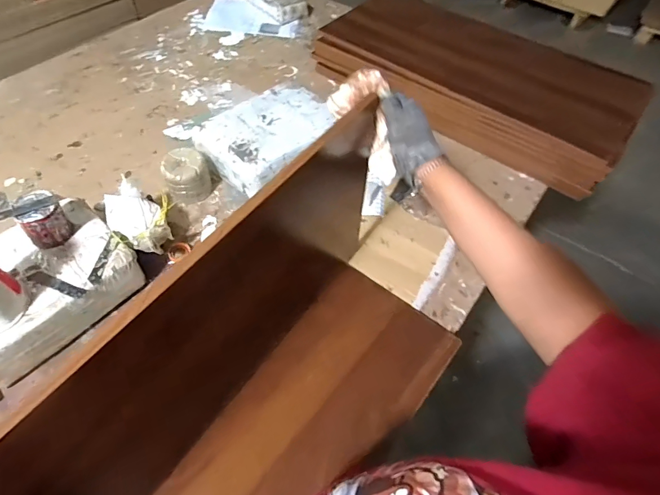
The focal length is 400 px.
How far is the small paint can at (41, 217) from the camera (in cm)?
63.1
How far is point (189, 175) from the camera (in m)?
0.782
